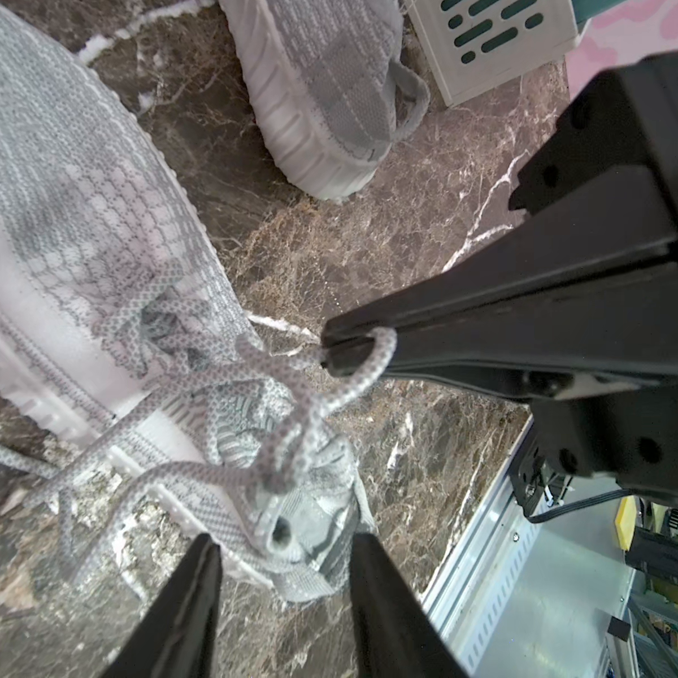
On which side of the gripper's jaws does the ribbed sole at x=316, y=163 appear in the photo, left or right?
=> Right.
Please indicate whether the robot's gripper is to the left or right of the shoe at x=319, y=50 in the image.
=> Left.
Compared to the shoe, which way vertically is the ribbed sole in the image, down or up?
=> Down.
